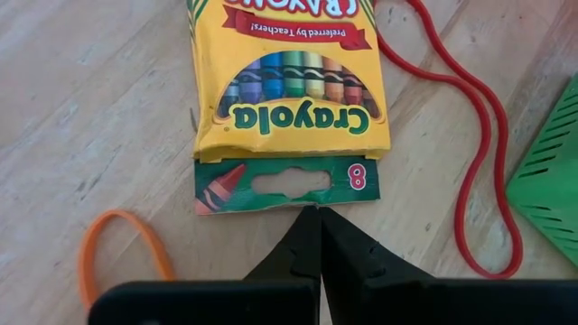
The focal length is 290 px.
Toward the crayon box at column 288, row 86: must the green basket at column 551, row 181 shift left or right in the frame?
Left.
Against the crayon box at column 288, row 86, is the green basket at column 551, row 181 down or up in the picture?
Down.
